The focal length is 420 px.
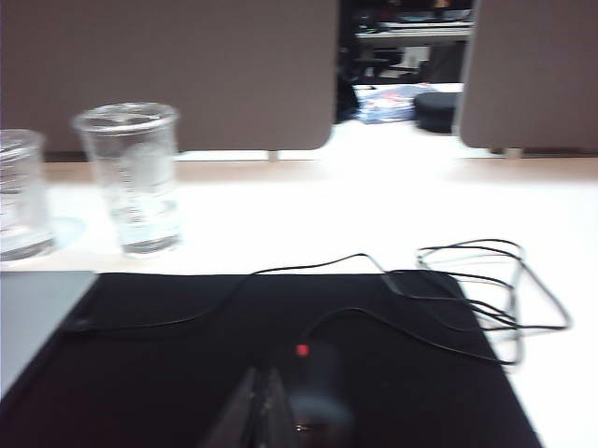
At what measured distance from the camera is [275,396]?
88 mm

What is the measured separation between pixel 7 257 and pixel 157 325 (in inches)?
8.51

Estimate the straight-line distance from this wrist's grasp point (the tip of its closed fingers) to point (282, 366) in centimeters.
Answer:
21.8

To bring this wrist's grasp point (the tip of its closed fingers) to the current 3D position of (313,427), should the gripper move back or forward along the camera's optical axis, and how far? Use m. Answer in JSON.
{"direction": "forward", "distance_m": 0.162}

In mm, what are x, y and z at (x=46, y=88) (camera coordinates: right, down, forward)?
(-404, -211, 667)

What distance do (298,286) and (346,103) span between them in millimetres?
675

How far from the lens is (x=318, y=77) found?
0.66 metres

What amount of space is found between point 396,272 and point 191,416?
231mm

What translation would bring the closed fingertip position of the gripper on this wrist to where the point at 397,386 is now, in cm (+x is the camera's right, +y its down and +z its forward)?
(7.2, 7.4, 19.1)

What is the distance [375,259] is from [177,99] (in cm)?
43.4

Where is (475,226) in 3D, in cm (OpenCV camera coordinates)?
(20.3, 0.4, 50.6)

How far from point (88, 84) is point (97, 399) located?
0.55 meters

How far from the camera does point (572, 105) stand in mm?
670

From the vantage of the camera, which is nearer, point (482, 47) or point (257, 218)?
point (257, 218)

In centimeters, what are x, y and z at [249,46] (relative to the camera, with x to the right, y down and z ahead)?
(-8.3, -26.4, 63.8)

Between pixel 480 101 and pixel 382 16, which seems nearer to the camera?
pixel 480 101

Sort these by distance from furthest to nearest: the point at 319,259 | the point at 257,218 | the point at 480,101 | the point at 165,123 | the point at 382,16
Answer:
1. the point at 382,16
2. the point at 480,101
3. the point at 257,218
4. the point at 319,259
5. the point at 165,123

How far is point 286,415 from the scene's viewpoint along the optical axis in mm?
82

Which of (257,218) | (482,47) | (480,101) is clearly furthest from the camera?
(480,101)

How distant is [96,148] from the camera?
0.39 m

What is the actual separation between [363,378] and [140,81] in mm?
576

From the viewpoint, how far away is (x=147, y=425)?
263 mm

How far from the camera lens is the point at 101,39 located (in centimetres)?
63.0

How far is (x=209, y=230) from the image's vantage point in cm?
50.7

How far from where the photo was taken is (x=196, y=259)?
0.45 meters

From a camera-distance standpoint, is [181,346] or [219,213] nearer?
[181,346]

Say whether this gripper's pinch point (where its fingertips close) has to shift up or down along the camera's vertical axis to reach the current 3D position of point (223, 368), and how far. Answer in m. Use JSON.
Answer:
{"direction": "down", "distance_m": 0.066}
